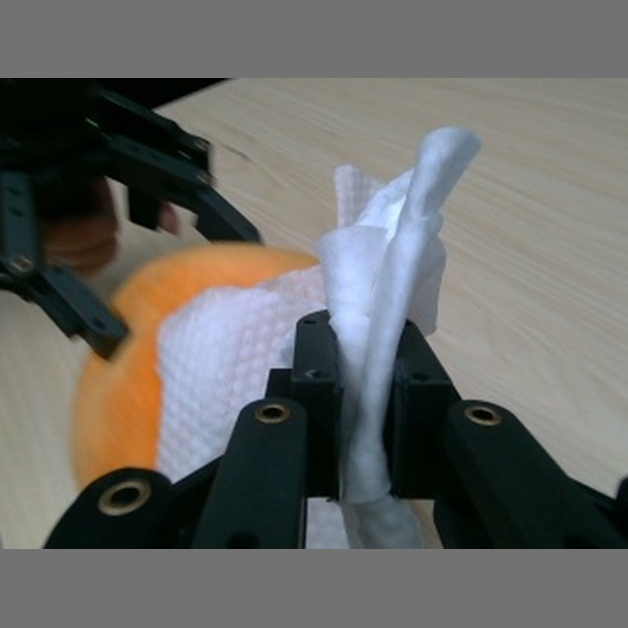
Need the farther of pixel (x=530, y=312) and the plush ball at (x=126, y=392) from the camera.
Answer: Pixel (x=530, y=312)
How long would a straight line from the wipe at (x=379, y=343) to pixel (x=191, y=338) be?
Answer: ~4.6 cm
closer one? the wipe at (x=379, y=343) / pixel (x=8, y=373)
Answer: The wipe at (x=379, y=343)
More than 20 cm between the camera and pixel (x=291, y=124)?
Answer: Yes
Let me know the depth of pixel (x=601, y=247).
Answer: ~26.2 cm
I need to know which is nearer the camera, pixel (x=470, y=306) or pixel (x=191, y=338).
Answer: Pixel (x=191, y=338)
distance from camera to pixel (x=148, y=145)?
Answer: ~20.6 cm
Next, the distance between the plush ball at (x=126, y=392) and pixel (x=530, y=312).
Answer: ~20.7 cm
